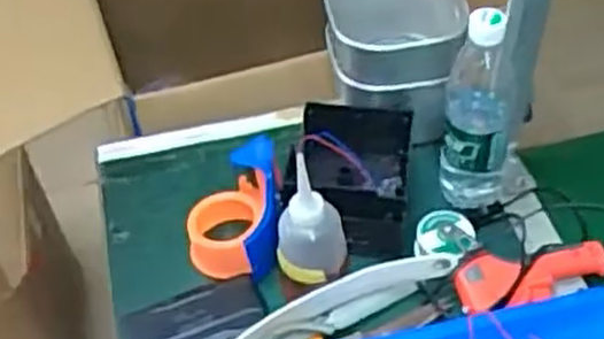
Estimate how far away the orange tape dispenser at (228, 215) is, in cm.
83.5
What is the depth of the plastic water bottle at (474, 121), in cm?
81.8
